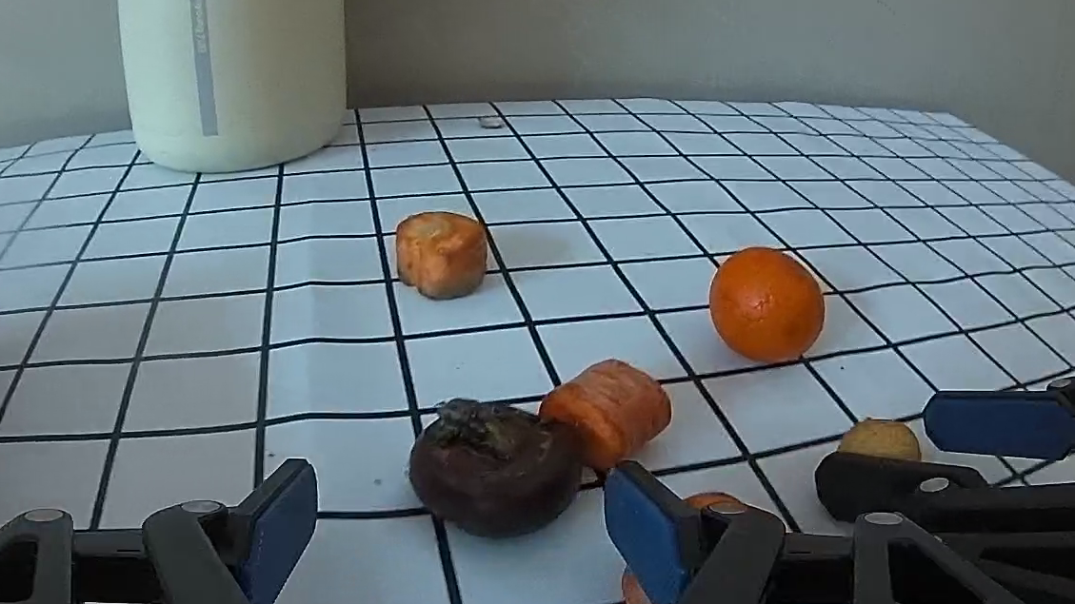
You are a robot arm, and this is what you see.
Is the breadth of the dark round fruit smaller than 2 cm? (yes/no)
No.
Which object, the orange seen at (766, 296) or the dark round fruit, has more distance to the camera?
The orange.
